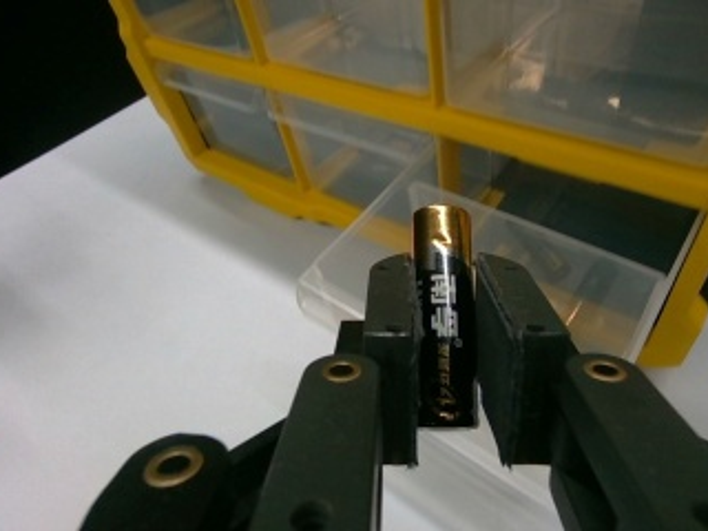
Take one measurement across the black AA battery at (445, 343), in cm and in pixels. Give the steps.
Real size ≈ 4.1 cm
Opposite edges: (442, 206), (448, 425)
Size in pixels = √((448 - 442)² + (425 - 206)²) = 219 px
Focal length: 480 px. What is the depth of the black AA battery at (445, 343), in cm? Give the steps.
Distance from the camera = focal length × real size / size in pixels = 480 × 4.1 / 219 = 9.0 cm
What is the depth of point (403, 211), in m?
0.220
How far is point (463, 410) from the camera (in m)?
0.082
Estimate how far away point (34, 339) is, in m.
0.323
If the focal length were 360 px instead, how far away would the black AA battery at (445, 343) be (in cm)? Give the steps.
Distance from the camera = focal length × real size / size in pixels = 360 × 4.1 / 219 = 6.7 cm
